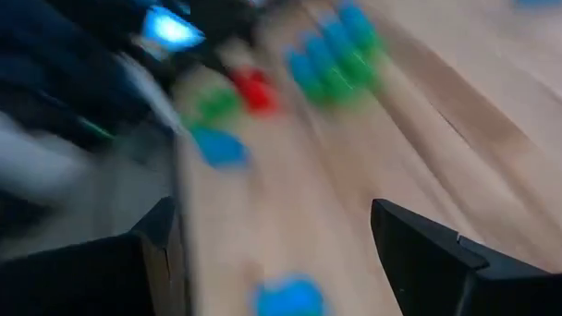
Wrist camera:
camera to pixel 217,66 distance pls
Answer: about 13.1 inches
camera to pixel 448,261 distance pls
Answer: about 2.6 inches
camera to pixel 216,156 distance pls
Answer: about 17.9 inches
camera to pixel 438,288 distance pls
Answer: about 2.7 inches
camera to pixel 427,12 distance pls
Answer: about 15.7 inches
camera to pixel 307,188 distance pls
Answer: about 14.5 inches
